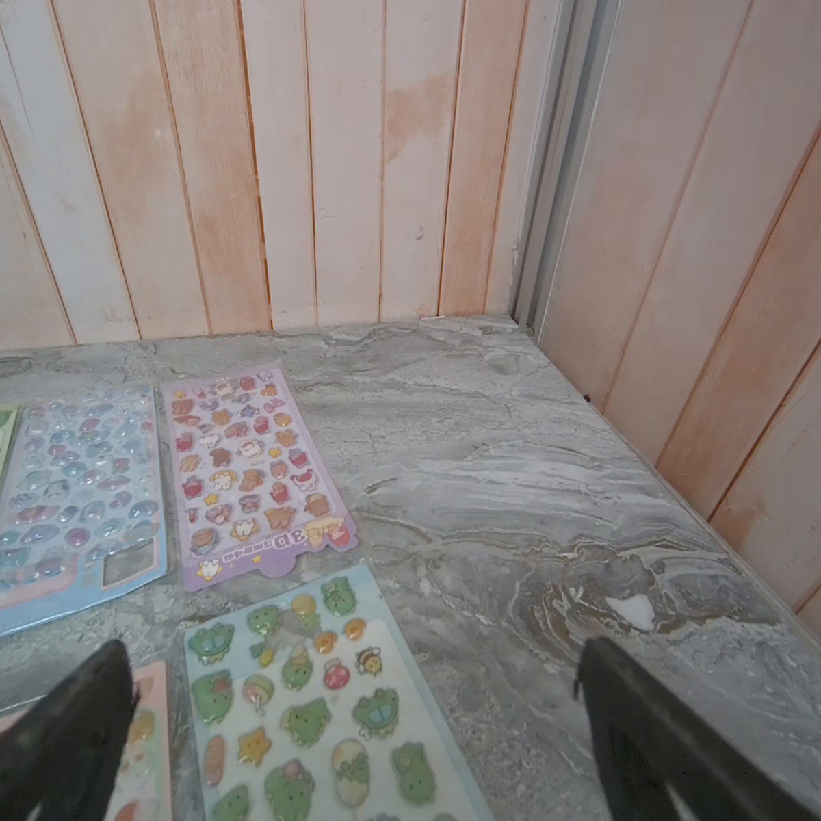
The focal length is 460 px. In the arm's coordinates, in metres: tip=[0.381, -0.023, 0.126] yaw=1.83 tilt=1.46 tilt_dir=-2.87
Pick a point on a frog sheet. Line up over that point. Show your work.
Frog sheet: pixel (297, 709)
Where the gripper would land: below the picture
Gap right in the picture ≈ -0.031 m
Gap up in the picture ≈ 0.046 m
Picture right, in the arm's axes = (cos(yaw), sin(yaw)) = (cos(1.83), sin(1.83)) = (-0.256, 0.967)
Picture up, in the arm's axes = (-sin(yaw), cos(yaw)) = (-0.967, -0.256)
Move = gap right · picture right + gap up · picture up = -0.031 · (-0.256, 0.967) + 0.046 · (-0.967, -0.256) = (-0.037, -0.042) m
Target = tip + move = (0.381, -0.023) + (-0.037, -0.042) = (0.344, -0.065) m
Length of the move = √((-0.037)² + (-0.042)²) = 0.056 m
Lined up before the move (within 0.02 m)? 0.056 ≥ 0.02, so no
